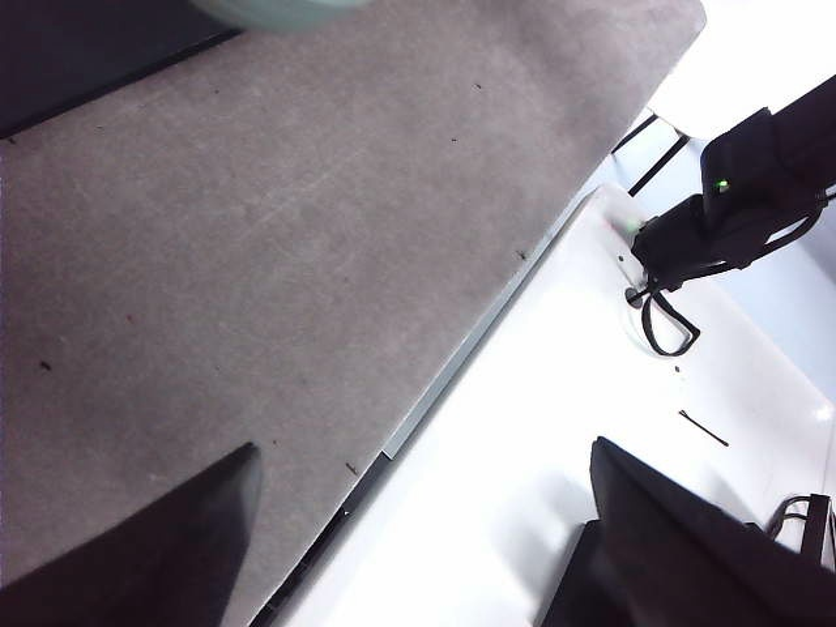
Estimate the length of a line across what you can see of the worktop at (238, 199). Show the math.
Physical span ≈ 25.2 cm
Opposite edges: (103, 97), (446, 358)
Apparent span = √((446 − 103)² + (358 − 97)²) = 431 px
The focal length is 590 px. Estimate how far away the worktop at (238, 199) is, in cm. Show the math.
Depth = focal length × physical span ÷ apparent span = 590 × 25.2 ÷ 431 = 34.5 cm
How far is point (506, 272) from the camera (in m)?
0.443
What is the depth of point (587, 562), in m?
0.357
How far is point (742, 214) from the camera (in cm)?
42.3
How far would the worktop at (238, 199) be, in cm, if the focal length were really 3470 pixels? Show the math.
Depth = focal length × physical span ÷ apparent span = 3470 × 25.2 ÷ 431 = 202.9 cm
